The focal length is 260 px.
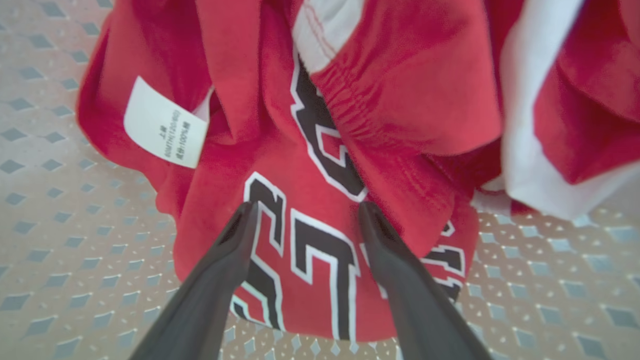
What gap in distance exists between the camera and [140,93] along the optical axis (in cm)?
9.4

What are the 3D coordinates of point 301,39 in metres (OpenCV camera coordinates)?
(-0.007, -0.051, 0.093)

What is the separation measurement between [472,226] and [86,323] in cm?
17.7

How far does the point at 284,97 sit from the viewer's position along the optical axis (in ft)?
0.342

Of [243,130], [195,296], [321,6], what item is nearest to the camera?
[195,296]

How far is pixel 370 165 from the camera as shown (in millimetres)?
102

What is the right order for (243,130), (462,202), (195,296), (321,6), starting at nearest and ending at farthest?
(195,296) → (321,6) → (243,130) → (462,202)

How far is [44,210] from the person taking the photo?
0.102m

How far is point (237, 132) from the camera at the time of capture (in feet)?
0.332

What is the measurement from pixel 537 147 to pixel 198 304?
0.393 feet

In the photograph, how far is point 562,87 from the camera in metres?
0.096

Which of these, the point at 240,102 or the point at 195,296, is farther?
the point at 240,102

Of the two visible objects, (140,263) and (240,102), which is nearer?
(240,102)

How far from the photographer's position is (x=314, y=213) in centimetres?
9.2

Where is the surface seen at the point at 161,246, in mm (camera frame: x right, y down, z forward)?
(-96, 41, 148)

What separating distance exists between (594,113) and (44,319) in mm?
221

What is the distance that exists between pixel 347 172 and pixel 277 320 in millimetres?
62

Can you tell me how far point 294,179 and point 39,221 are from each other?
0.113 metres

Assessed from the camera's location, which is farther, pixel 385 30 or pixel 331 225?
pixel 331 225

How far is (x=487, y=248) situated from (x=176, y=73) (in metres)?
0.164

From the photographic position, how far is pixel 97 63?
0.333 ft

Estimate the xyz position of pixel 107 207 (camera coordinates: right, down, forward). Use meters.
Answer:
(-0.115, 0.015, 0.130)

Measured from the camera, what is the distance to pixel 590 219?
9.3cm
